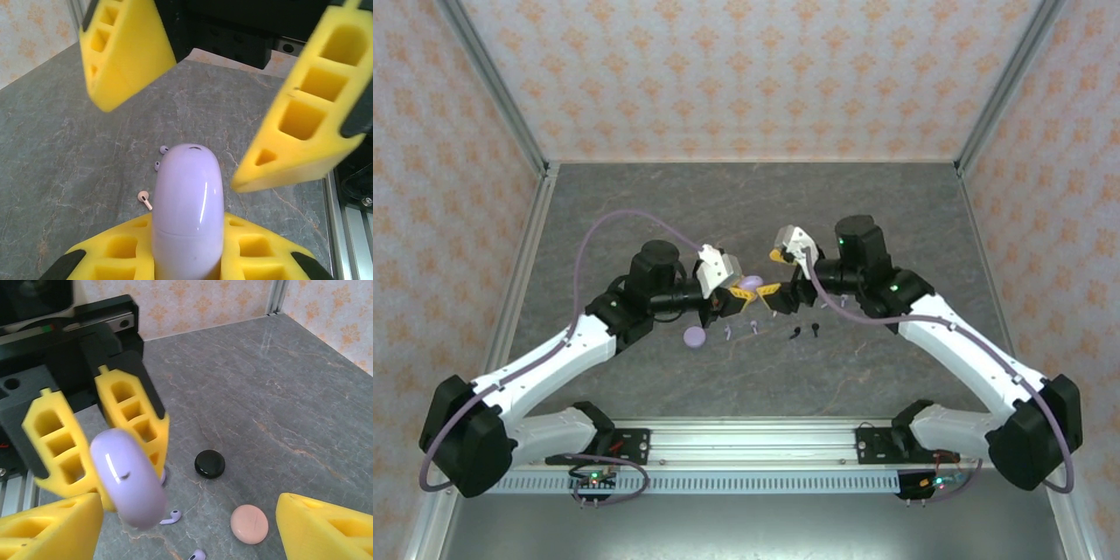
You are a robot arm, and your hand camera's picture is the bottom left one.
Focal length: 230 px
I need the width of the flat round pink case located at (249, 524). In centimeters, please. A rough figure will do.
about 5 centimeters
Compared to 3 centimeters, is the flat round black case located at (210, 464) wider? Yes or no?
yes
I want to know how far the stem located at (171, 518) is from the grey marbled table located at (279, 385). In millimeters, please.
about 359 millimeters
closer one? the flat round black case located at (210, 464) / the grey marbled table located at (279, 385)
the flat round black case
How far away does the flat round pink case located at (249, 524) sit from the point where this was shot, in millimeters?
about 298 millimeters
